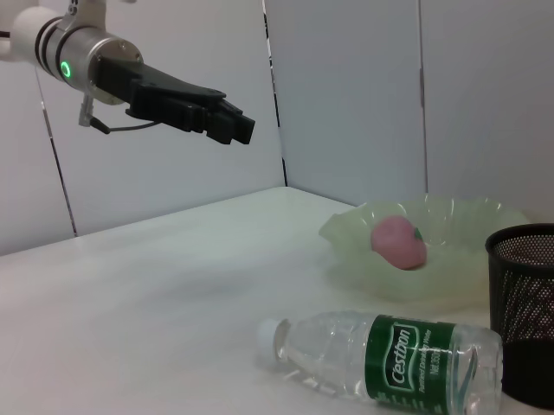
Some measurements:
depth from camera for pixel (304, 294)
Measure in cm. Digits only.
56.7
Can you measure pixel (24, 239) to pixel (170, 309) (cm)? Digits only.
41.7
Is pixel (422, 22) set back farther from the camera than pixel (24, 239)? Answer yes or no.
No
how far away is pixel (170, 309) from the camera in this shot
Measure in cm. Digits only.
57.0
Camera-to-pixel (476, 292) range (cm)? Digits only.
52.4
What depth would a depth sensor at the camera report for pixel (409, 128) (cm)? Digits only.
69.7
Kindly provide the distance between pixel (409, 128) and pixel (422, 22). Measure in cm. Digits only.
13.4
